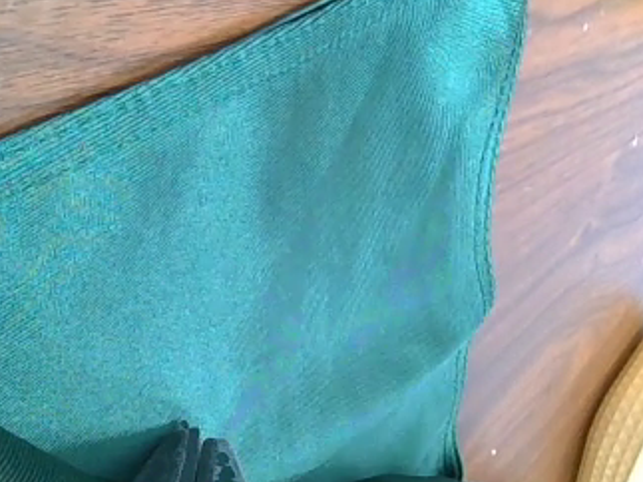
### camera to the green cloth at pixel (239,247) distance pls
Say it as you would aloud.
Fourteen centimetres.

